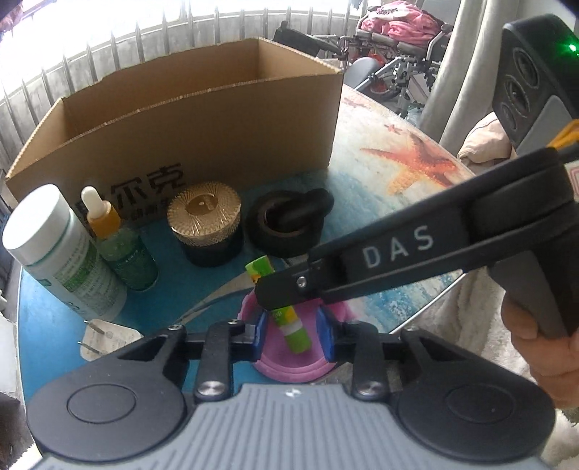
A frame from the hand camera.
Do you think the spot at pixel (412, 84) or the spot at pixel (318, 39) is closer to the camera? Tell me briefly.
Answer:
The spot at pixel (318, 39) is closer.
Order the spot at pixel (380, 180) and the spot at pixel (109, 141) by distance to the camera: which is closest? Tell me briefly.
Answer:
The spot at pixel (109, 141) is closer.
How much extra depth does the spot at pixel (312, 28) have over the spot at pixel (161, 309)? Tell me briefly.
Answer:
The gap is 45 inches.
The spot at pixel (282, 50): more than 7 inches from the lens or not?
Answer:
Yes.
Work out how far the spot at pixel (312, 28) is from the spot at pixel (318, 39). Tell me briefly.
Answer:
Just about 27 inches.
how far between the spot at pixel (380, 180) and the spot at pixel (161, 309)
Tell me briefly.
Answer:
Looks like 10 inches.
